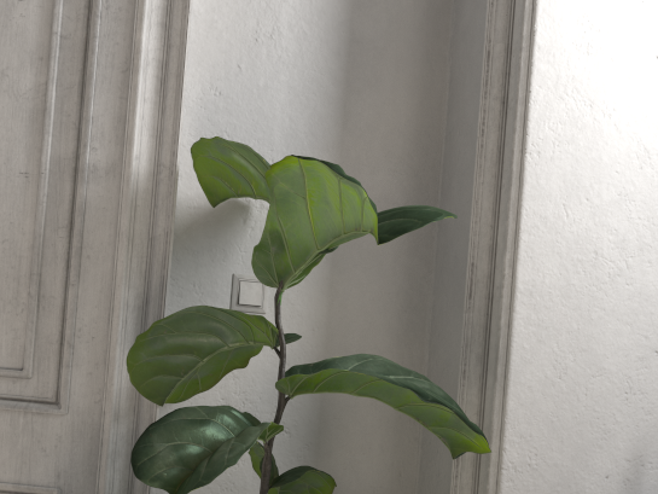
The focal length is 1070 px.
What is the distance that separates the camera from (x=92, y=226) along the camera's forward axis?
2.24 m

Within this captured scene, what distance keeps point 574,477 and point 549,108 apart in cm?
72

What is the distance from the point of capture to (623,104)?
2.22 m

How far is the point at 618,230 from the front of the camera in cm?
220

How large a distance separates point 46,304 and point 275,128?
627 millimetres

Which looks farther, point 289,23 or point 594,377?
point 289,23

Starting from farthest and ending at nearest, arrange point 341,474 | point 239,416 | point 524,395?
point 341,474
point 524,395
point 239,416

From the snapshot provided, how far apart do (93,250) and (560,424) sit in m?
1.01

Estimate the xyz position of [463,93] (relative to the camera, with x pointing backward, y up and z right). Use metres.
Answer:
(-2.43, 0.33, 0.29)

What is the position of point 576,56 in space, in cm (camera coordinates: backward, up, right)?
(-219, 37, 48)

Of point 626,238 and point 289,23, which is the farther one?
point 289,23

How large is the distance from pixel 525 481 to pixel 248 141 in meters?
0.91

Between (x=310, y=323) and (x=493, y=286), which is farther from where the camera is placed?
(x=310, y=323)

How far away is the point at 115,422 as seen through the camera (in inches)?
85.8

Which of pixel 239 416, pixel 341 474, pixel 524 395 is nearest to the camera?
pixel 239 416

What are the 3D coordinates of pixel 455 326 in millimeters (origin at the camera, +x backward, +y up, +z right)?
(-2326, -172, 270)

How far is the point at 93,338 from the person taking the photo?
2210mm

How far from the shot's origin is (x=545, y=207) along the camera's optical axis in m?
2.15

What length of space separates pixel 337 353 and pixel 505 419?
44cm

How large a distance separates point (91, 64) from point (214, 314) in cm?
64

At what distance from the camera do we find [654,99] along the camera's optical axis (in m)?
2.25

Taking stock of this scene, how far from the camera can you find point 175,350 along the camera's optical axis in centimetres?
208

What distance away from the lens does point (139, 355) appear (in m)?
2.08
